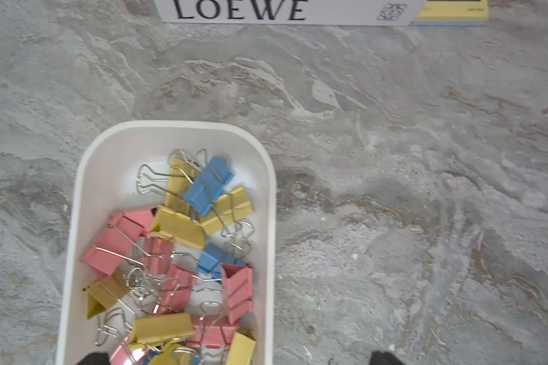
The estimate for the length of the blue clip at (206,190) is 5.4 centimeters.
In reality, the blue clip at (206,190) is 2.9 centimeters wide.
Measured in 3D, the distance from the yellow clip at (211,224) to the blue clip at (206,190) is 3.1 centimeters.
